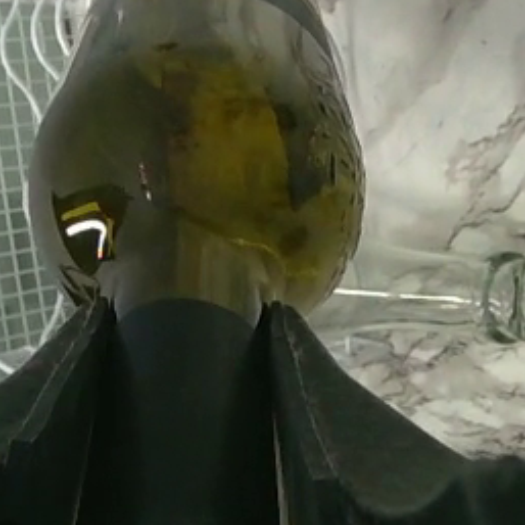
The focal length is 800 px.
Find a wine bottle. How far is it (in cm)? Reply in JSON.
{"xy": [199, 168], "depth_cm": 14.8}
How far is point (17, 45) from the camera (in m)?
0.67
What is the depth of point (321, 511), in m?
0.07
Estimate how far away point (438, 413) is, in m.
0.38
